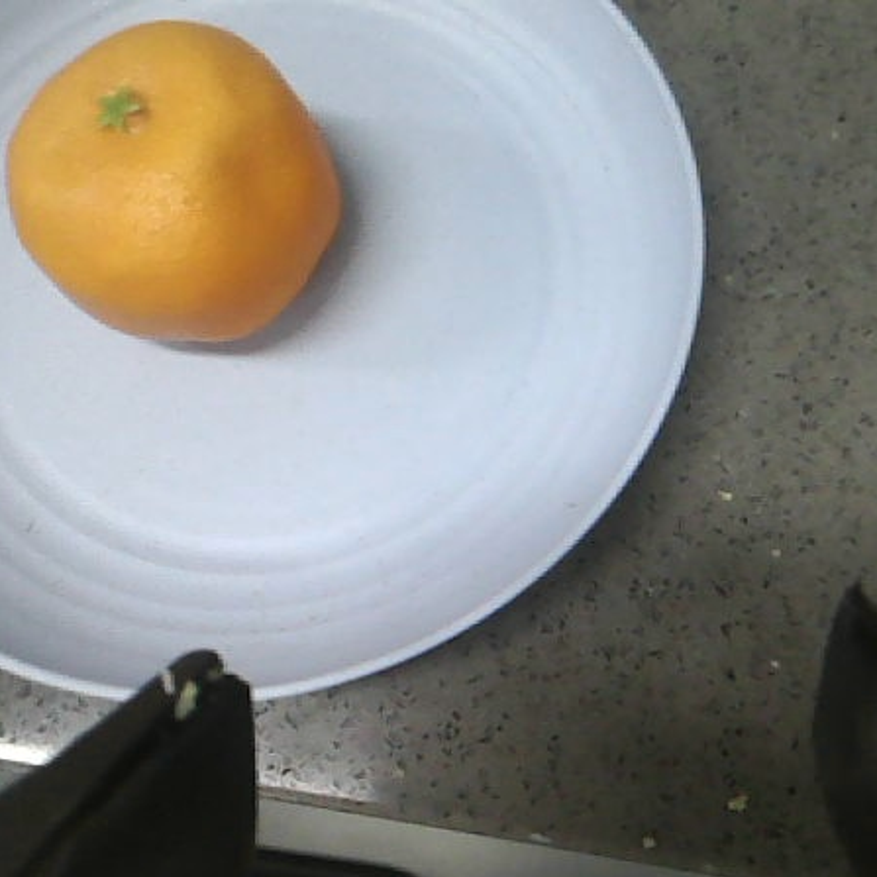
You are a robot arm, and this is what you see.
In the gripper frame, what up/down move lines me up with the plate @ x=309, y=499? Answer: Down: 28mm.
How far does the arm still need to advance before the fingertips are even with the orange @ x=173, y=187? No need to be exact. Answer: ~116mm.
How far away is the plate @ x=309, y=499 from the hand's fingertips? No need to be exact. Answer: ~142mm.
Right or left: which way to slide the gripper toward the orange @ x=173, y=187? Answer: Left.
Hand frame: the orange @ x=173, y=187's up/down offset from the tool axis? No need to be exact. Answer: Up: 50mm.
